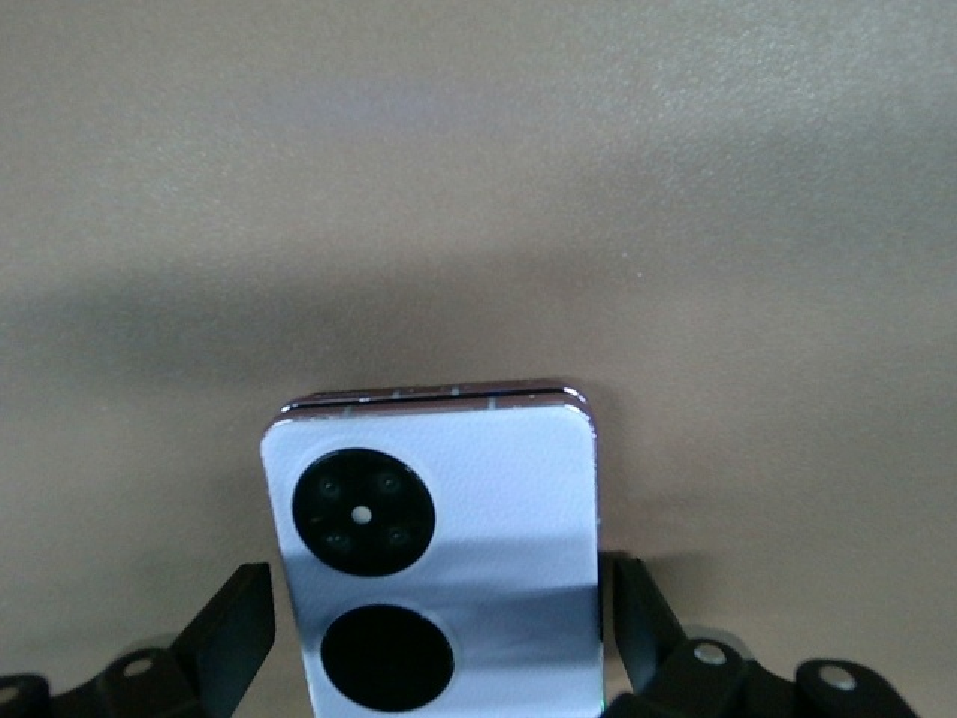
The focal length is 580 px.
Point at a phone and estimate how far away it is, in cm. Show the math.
Pixel: (437, 507)
Endpoints: (283, 557), (597, 548)
Apparent size = sqrt((597 - 283)^2 + (557 - 548)^2) = 314 px
Actual size ≈ 6.8 cm
Depth = focal length * actual size / apparent size = 580 * 6.8 / 314 = 12.6 cm
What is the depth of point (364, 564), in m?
0.125
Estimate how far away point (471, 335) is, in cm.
13.0
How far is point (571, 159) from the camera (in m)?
0.119
